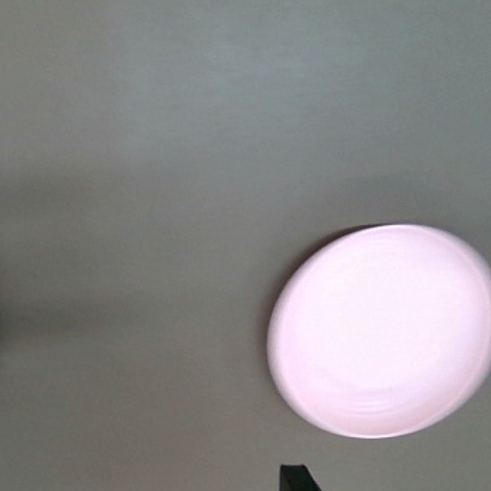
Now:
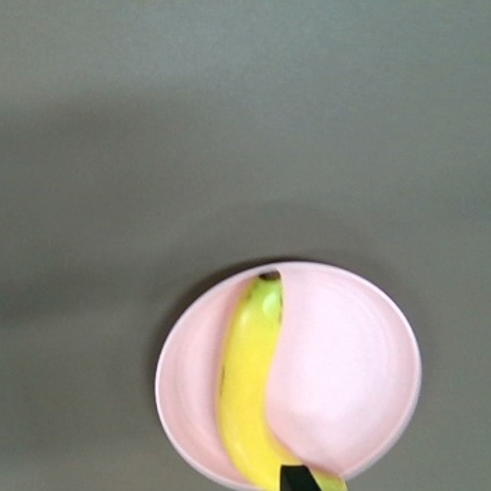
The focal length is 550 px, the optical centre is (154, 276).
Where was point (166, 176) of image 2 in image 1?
[292, 151]
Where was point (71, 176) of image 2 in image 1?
[213, 148]
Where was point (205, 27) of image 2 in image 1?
[334, 31]
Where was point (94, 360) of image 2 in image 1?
[214, 315]
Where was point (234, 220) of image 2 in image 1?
[345, 191]
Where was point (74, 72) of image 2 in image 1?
[225, 62]
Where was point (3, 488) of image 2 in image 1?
[116, 442]
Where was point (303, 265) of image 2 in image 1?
[404, 229]
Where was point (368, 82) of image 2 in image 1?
[458, 81]
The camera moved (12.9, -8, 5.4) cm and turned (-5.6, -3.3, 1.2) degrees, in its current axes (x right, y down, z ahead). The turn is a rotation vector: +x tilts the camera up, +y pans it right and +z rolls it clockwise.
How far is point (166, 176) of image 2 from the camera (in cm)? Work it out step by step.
Same point in image 1: (292, 151)
Lens distortion: small
Without the rotation = (292, 151) rotated by (5.6, 3.3, -1.2) degrees = (327, 87)
Disparity in x = 327 − 166 = 161 px
Pixels from centre = 327 − 154 = 173 px
Depth = (focal length × move right − pixels from centre × move ahead) / disparity = (550 × 12.9 − 173 × 5.4) / 161 = (7095 − 934.2) / 161 = 6160.8 / 161 = 38.3 cm
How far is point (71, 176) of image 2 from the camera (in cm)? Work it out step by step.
Same point in image 1: (213, 148)
Lens distortion: small
Without the rotation = (213, 148) rotated by (5.6, 3.3, -1.2) degrees = (244, 87)
Disparity in x = 244 − 71 = 173 px
Pixels from centre = 244 − 154 = 90 px
Depth = (focal length × move right − pixels from centre × move ahead) / disparity = (550 × 12.9 − 90 × 5.4) / 173 = (7095 − 486) / 173 = 6609 / 173 = 38.2 cm
